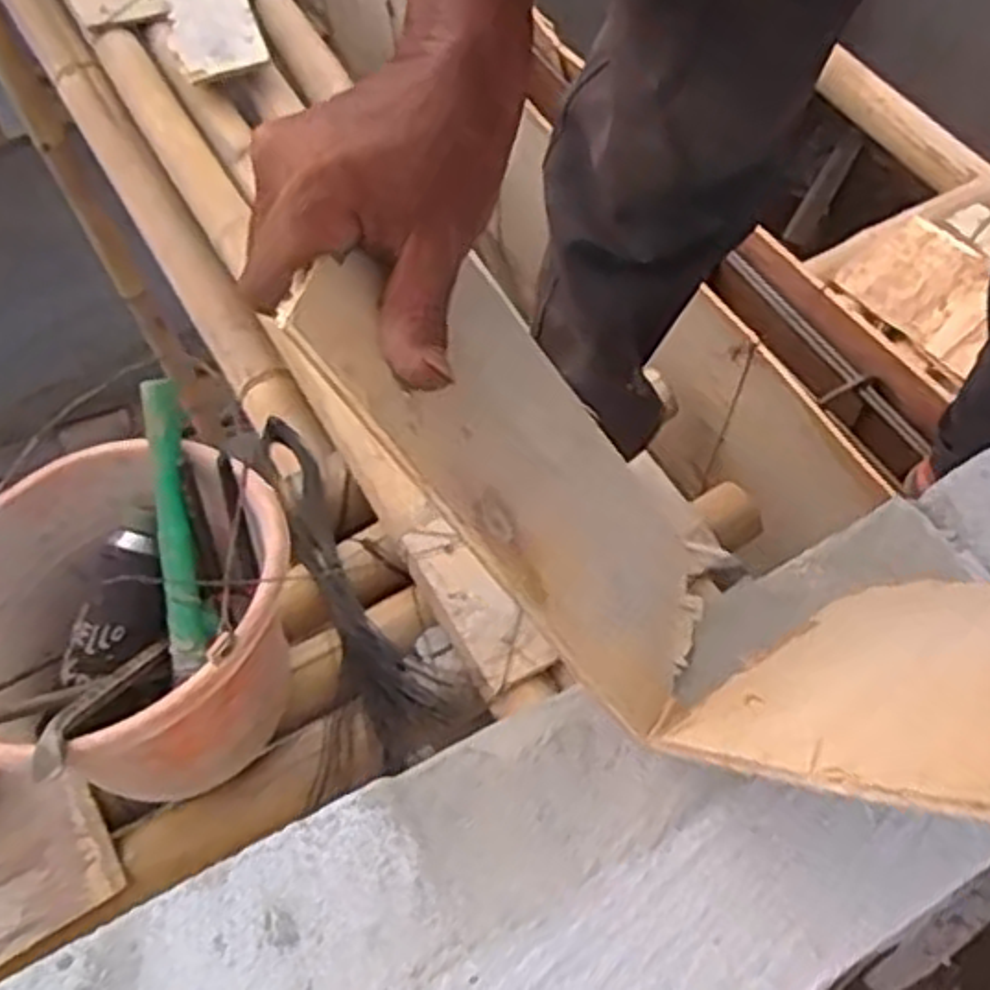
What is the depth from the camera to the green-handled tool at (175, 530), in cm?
88.3
